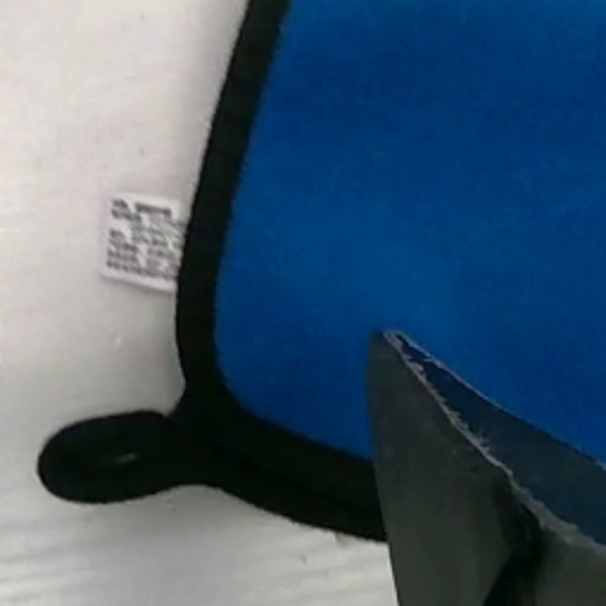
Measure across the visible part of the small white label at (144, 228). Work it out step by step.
Physical span ~ 2.0 cm
Endpoints: (136, 282), (149, 195)
Apparent span = sqrt((149 - 136)**2 + (282 - 195)**2) = 88 px
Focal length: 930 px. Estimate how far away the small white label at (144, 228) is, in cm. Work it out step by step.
Distance from the camera = focal length * physical span / apparent span = 930 * 2.0 / 88 = 21.1 cm
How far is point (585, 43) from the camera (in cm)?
19.9
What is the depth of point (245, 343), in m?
0.197
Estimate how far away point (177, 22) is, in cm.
21.9
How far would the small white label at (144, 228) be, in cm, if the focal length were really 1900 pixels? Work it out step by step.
Distance from the camera = focal length * physical span / apparent span = 1900 * 2.0 / 88 = 43.2 cm
